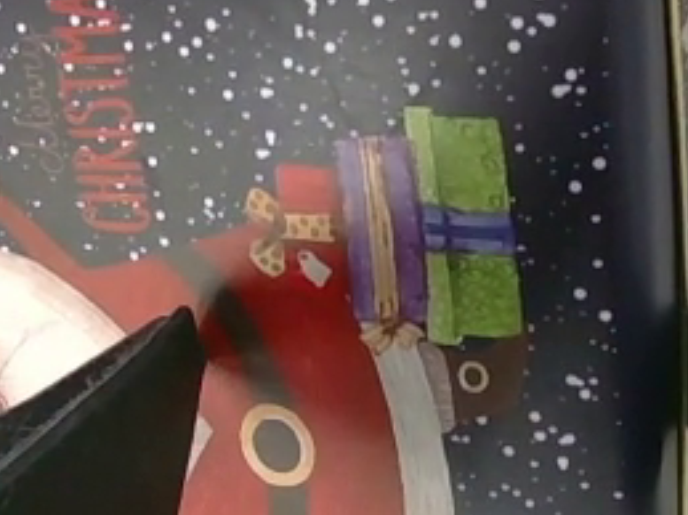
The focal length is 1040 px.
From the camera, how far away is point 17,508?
0.092m

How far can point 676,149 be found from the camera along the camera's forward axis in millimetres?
126

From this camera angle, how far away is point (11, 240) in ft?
0.554

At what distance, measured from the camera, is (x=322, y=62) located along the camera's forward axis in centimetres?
13.3

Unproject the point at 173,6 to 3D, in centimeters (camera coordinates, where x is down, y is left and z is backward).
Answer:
(-3.4, 2.3, -14.0)

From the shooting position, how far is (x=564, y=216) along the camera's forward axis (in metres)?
0.126

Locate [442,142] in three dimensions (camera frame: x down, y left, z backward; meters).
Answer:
(-0.015, -0.012, -0.130)

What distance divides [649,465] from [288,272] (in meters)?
0.055

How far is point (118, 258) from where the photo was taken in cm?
16.0

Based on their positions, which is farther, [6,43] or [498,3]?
[6,43]

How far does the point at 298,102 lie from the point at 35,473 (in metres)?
0.061

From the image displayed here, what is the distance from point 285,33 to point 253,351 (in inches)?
1.85

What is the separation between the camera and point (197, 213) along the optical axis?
0.492ft

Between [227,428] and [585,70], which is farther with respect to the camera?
[227,428]

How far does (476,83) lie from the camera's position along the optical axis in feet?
0.411

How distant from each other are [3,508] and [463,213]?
0.066 meters
